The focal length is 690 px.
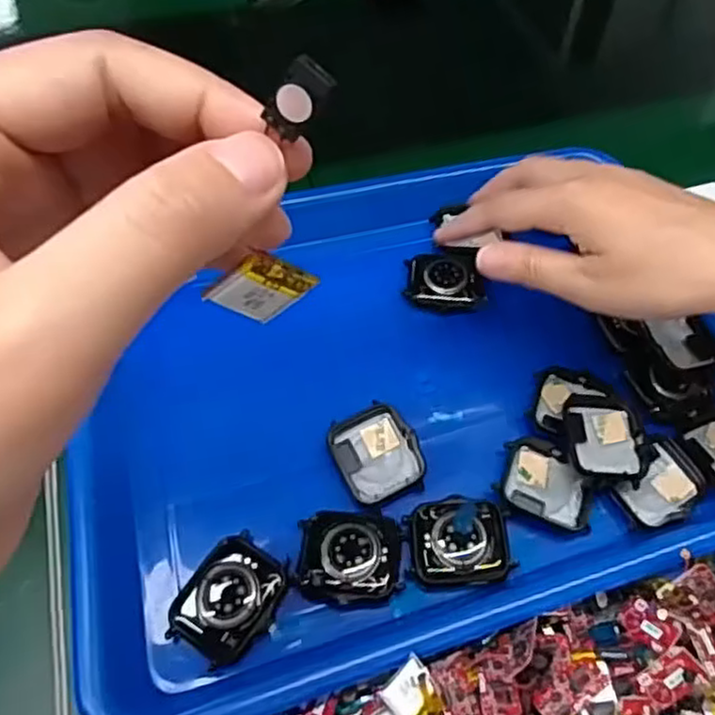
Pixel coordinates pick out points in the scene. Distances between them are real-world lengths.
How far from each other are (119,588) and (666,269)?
256mm

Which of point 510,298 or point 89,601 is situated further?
point 510,298

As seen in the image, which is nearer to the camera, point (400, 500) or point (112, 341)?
point (112, 341)

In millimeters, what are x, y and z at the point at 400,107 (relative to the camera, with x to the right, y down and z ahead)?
(67, -390, 1042)

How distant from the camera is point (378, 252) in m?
0.39

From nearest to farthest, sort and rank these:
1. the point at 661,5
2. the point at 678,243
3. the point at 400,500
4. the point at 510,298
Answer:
1. the point at 678,243
2. the point at 400,500
3. the point at 510,298
4. the point at 661,5

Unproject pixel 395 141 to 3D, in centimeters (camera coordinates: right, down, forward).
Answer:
(6.1, -34.2, 106.1)

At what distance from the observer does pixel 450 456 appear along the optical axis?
0.33 metres

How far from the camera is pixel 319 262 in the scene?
1.241 feet

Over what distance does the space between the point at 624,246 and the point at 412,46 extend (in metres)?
0.85

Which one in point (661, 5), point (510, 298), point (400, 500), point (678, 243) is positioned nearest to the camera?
point (678, 243)

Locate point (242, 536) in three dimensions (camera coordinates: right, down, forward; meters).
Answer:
(-0.048, 0.075, 0.311)

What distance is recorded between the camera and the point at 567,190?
0.29 m

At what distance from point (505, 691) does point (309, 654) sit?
0.265ft

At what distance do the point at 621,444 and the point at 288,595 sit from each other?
164 millimetres

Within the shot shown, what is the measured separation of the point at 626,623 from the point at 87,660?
211mm

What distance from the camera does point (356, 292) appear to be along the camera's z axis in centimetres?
37.3

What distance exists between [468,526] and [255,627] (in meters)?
0.10

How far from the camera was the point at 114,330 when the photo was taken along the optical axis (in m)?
0.10

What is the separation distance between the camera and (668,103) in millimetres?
1585

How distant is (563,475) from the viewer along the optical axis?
327mm

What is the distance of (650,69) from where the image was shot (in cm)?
155.4

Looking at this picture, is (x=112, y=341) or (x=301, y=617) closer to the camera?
(x=112, y=341)
